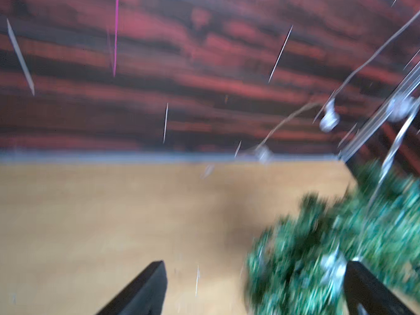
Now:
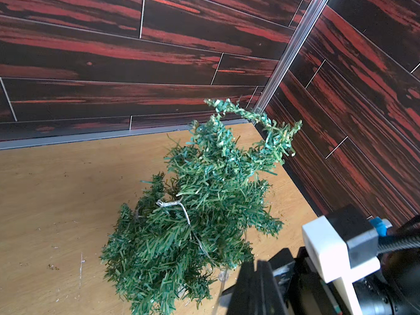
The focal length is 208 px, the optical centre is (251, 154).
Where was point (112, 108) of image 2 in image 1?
[229, 136]
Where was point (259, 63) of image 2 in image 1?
[363, 103]
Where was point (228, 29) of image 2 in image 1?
[344, 70]
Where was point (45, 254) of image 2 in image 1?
[173, 259]
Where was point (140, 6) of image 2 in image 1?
[278, 53]
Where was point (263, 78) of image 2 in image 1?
[364, 117]
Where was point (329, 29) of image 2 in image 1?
out of view
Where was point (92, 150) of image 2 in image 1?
[207, 171]
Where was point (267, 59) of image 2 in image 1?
[373, 99]
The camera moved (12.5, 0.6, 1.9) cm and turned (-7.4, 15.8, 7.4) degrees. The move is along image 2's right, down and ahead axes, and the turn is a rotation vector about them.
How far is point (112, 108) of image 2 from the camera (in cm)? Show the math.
Match in image 1: (229, 136)
Lens distortion: small
Corrected for the turn = (229, 136) rotated by (7.4, -15.8, -7.4) degrees = (162, 113)
Parallax in x = 162 − 112 = 50 px
Pixels from centre = 162 − 251 = -89 px
Depth = (focal length × move right − pixels from centre × move ahead) ÷ parallax = (208 × 12.5 − (-89) × 1.9) ÷ 50 = (2600 − (-169.1)) ÷ 50 = 2769.1 ÷ 50 = 55.4 cm
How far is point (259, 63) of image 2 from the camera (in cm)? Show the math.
Match in image 1: (363, 103)
Lens distortion: small, but non-square pixels can throw off triangulation
Estimated depth ≈ 74.5 cm
